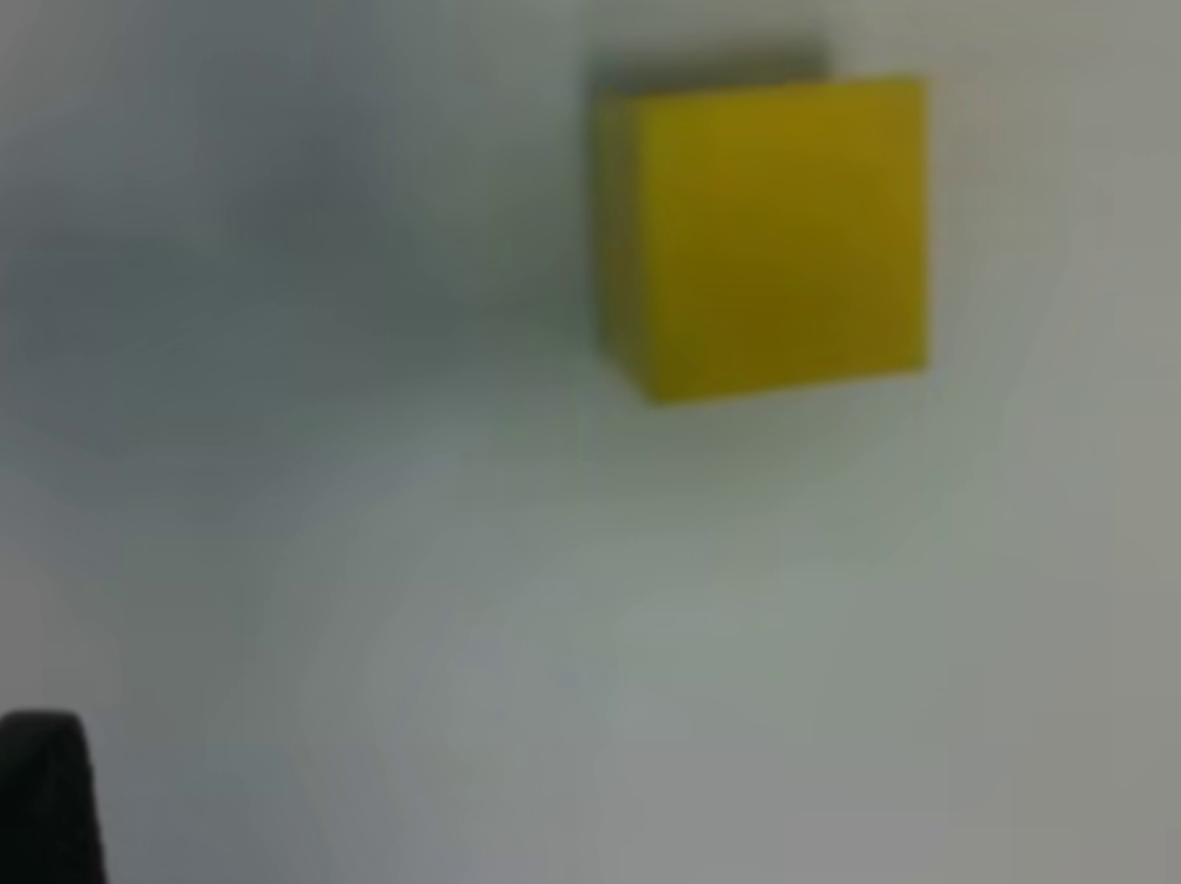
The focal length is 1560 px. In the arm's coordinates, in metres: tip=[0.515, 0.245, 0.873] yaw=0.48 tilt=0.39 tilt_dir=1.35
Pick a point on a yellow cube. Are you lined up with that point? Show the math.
Yellow cube: pixel (767, 235)
Going straight down, the gripper lands at: (464, 513)
Error right in the picture ≈ 0.032 m
Error up in the picture ≈ 0.041 m
Picture right, in the arm's axes = (cos(yaw), sin(yaw)) = (cos(0.48), sin(0.48)) = (0.887, 0.462)
Picture up, in the arm's axes = (-sin(yaw), cos(yaw)) = (-0.462, 0.887)
Move = error right × picture right + error up × picture up = 0.032 × (0.887, 0.462) + 0.041 × (-0.462, 0.887) = (0.009, 0.051) m
New position = tip + move = (0.515, 0.245) + (0.009, 0.051) = (0.524, 0.296) m
Length of the move = √(0.009² + 0.051²) = 0.052 m
Lined up (within 0.02 m)? 0.052 ≥ 0.02, so no
